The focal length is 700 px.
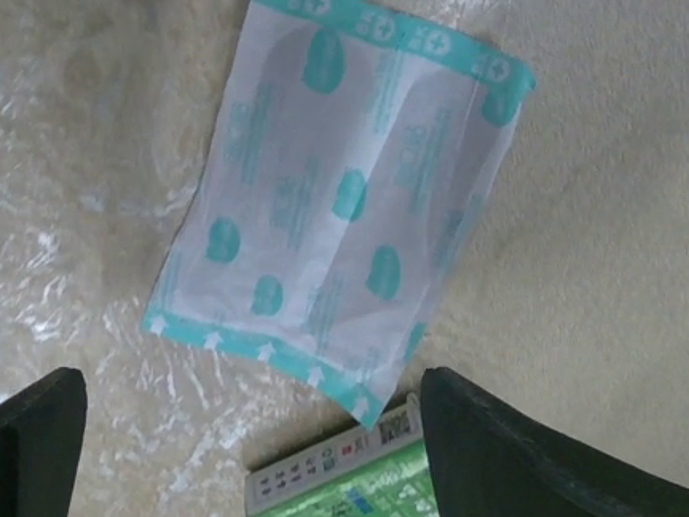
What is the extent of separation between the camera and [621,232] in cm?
17.3

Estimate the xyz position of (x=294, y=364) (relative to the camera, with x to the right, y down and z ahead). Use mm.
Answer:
(-13, 27, 175)

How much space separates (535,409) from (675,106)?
3.38 inches

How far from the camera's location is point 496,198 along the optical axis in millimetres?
164

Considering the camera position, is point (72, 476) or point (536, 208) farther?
point (536, 208)

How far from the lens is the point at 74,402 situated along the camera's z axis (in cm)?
13.3

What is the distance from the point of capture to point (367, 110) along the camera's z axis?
0.485ft

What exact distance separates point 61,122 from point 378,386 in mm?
94

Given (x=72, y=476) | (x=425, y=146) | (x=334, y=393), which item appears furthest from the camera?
(x=334, y=393)

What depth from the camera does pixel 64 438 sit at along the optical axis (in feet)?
0.41

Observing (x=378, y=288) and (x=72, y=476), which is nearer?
(x=72, y=476)

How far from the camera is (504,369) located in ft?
0.62

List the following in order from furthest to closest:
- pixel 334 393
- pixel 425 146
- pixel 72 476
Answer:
pixel 334 393
pixel 425 146
pixel 72 476

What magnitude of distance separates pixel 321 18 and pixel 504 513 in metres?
0.10

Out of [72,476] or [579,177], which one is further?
[579,177]

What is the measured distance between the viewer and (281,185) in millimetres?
153

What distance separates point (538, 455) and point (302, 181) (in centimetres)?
8.0

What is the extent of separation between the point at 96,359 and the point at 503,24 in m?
0.12

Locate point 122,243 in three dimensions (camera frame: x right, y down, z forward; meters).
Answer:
(-0.051, -0.003, 0.154)

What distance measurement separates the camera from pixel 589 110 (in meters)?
0.16

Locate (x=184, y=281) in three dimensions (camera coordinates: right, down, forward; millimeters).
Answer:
(-38, 5, 161)

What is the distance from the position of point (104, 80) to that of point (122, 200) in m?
0.03

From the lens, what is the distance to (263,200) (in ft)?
0.51
